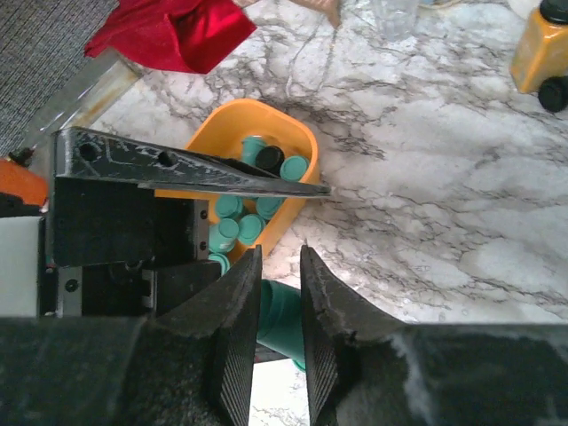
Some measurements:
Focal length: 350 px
**Which of the orange storage basket seen at (258, 111) or the point at (183, 220) is the shorter distance from the camera?**
Between the orange storage basket seen at (258, 111) and the point at (183, 220), the one that comes first in depth is the point at (183, 220).

**Find which of the point at (440, 265) and the point at (303, 188) lies farther from the camera.**
Between the point at (440, 265) and the point at (303, 188), the more distant from the lens is the point at (440, 265).

**Need depth of the point at (25, 109) from the camera.**
By my estimate, the point at (25, 109) is 0.636 m from the camera.

**Next, the distance between the point at (518, 250) and the orange storage basket seen at (258, 111).**
The vector from the point at (518, 250) to the orange storage basket seen at (258, 111) has a length of 0.320 m.

**Distance between the point at (303, 188) and the point at (25, 109) please**
A string stretched from the point at (303, 188) to the point at (25, 109) would measure 0.696 m.

**How far does the point at (308, 94) lie from the point of view of this shot?**
The estimated depth of the point at (308, 94) from the camera is 0.480 m.

**Between the point at (145, 192) and the point at (518, 250), which is at greater depth?**
Of the point at (145, 192) and the point at (518, 250), the more distant from the viewpoint is the point at (518, 250).

